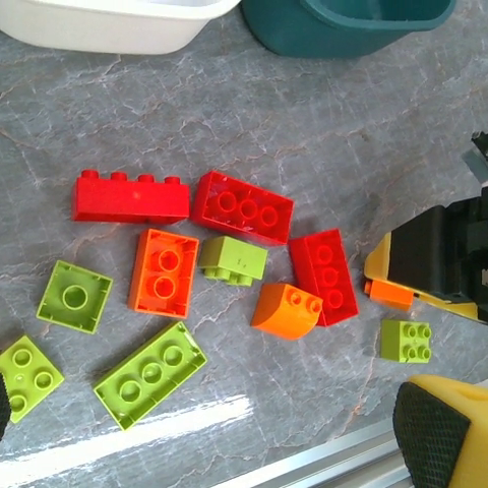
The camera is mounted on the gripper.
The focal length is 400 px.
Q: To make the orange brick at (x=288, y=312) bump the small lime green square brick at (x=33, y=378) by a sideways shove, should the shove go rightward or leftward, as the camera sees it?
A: leftward
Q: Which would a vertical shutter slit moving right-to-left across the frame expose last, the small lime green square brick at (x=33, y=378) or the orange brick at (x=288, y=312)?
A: the small lime green square brick
